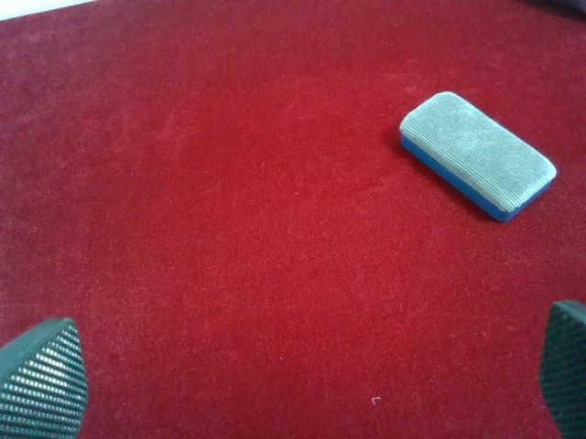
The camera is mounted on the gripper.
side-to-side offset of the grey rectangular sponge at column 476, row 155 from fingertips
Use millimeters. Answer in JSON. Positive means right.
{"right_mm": 131}
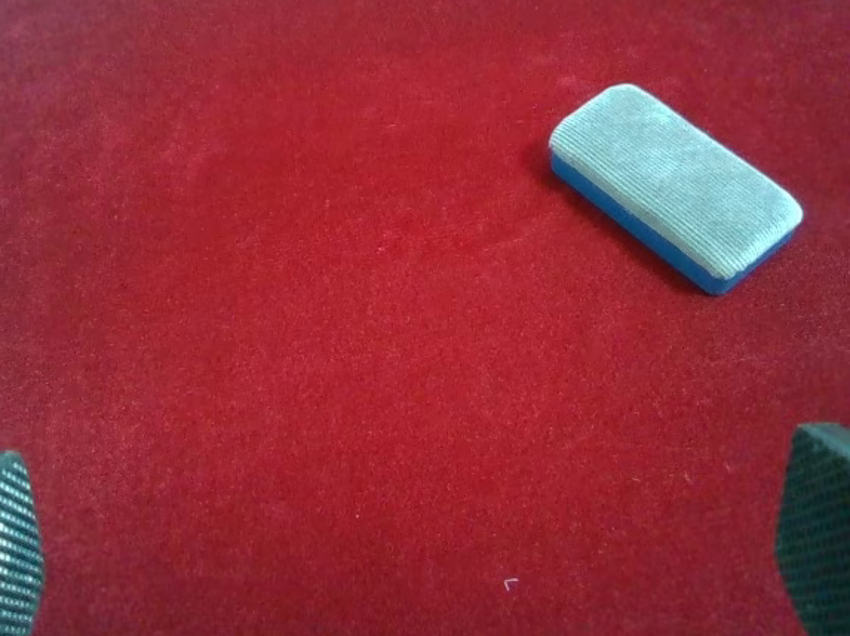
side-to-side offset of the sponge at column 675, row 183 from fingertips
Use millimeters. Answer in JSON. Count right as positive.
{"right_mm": 132}
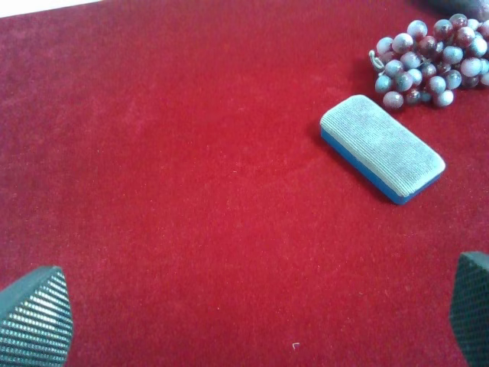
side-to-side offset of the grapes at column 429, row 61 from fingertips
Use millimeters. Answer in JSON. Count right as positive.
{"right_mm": 178}
